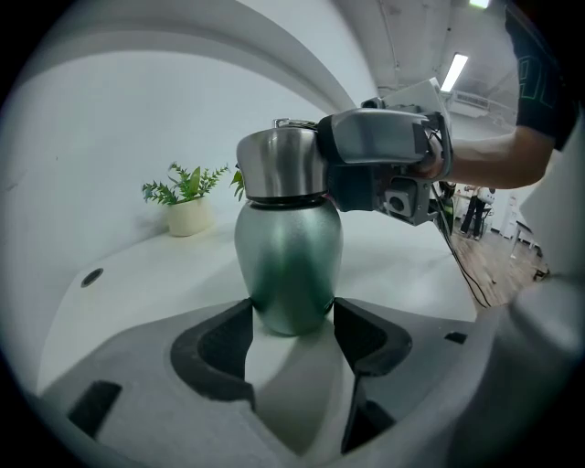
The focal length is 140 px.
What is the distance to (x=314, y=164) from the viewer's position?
5.9 cm

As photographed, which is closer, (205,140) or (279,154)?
(279,154)

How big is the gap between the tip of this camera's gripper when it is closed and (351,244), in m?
0.16

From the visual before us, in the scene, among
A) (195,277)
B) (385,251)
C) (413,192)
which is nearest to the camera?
(413,192)

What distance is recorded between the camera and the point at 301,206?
0.200 ft

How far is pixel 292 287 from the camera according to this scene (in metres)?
0.07

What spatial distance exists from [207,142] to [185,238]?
310mm

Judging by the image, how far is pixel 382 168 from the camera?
0.14 meters

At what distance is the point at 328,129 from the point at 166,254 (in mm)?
320

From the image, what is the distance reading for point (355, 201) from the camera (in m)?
0.15

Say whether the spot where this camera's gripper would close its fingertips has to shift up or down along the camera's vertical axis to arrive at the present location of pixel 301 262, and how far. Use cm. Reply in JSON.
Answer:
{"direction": "up", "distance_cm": 4.0}

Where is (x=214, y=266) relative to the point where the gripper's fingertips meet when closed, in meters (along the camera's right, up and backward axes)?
(-0.124, 0.005, -0.076)

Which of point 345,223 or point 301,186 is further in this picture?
point 345,223

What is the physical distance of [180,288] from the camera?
0.469 ft

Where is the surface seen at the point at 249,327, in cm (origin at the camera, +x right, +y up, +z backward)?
(-2.8, -6.2, -7.9)

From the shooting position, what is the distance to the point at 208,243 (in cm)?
24.9

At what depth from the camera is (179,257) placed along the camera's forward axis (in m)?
0.21

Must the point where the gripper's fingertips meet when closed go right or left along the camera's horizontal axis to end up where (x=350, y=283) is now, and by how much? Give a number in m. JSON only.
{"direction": "right", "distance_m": 0.060}

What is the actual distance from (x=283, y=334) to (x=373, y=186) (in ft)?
0.58

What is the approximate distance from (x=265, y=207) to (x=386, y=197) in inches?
5.53

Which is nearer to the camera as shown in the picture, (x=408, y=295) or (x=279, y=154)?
(x=279, y=154)

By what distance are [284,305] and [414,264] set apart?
0.21m

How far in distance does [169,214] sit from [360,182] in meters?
0.39

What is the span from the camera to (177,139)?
277 mm

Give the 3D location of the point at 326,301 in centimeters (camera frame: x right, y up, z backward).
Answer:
(2.2, -4.4, -8.3)

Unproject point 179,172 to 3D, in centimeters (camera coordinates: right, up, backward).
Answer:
(-28.0, 15.2, -26.8)

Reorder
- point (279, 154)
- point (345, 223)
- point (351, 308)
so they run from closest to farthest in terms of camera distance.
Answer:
point (279, 154) → point (351, 308) → point (345, 223)
